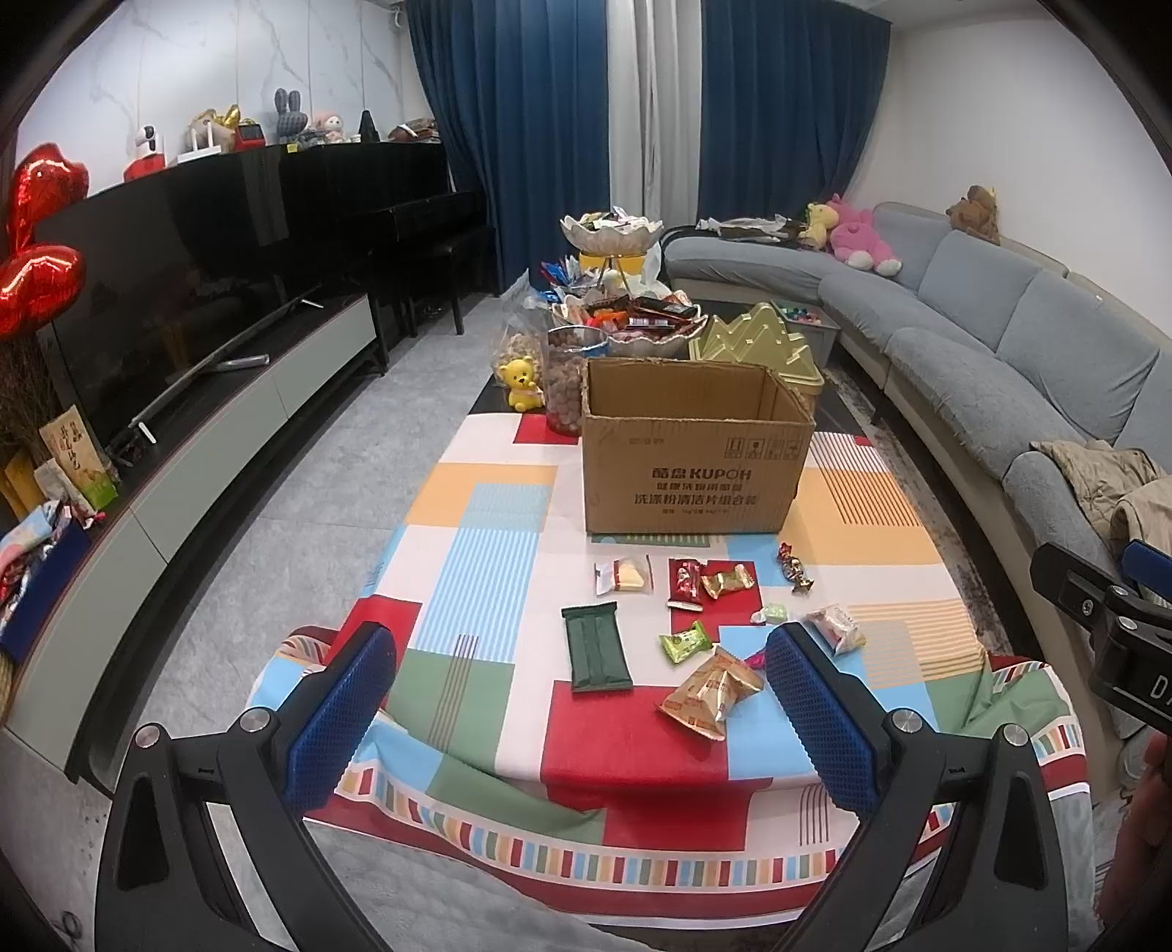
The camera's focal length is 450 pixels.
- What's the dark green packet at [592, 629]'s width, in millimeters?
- Best guess: 47 millimeters.
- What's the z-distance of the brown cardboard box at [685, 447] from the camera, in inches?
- 16.6 inches.
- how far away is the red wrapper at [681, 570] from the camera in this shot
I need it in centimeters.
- Around 44.8 centimeters.
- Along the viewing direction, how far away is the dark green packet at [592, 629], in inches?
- Roughly 16.1 inches.
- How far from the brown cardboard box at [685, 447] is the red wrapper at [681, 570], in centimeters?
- It comes to 12.4 centimeters.
